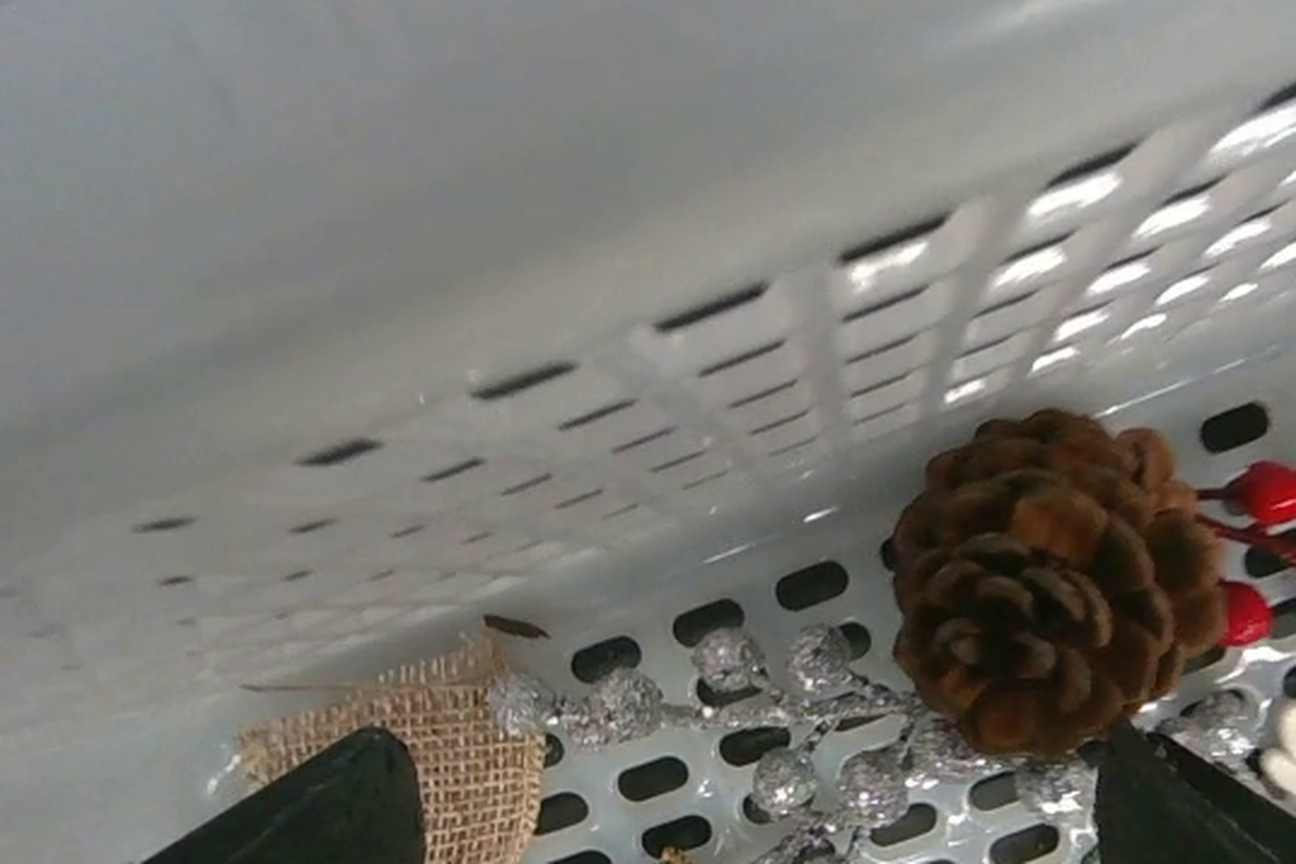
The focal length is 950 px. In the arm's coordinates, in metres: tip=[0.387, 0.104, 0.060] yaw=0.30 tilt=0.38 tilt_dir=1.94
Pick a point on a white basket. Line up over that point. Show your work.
White basket: pixel (517, 242)
Spot straight below the gripper: (774, 676)
Error right in the picture ≈ -0.009 m
Error up in the picture ≈ 0.046 m
Picture right, in the arm's axes = (cos(yaw), sin(yaw)) = (cos(0.30), sin(0.30)) = (0.955, 0.296)
Picture up, in the arm's axes = (-sin(yaw), cos(yaw)) = (-0.296, 0.955)
Move = error right × picture right + error up × picture up = -0.009 × (0.955, 0.296) + 0.046 × (-0.296, 0.955) = (-0.022, 0.041) m
Goal = tip + move = (0.387, 0.104) + (-0.022, 0.041) = (0.365, 0.145) m
Length of the move = √((-0.022)² + 0.041²) = 0.047 m
Lined up before the move (within 0.02 m)? 0.047 ≥ 0.02, so no
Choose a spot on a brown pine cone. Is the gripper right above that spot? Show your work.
Brown pine cone: pixel (1058, 597)
Spot straight below the gripper: (774, 676)
Error right in the picture ≈ 0.029 m
Error up in the picture ≈ 0.019 m
Picture right, in the arm's axes = (cos(yaw), sin(yaw)) = (cos(0.30), sin(0.30)) = (0.955, 0.296)
Picture up, in the arm's axes = (-sin(yaw), cos(yaw)) = (-0.296, 0.955)
Move = error right × picture right + error up × picture up = 0.029 × (0.955, 0.296) + 0.019 × (-0.296, 0.955) = (0.022, 0.027) m
Goal = tip + move = (0.387, 0.104) + (0.022, 0.027) = (0.409, 0.131) m
Length of the move = √(0.022² + 0.027²) = 0.035 m
Lined up (within 0.02 m)? 0.035 ≥ 0.02, so no
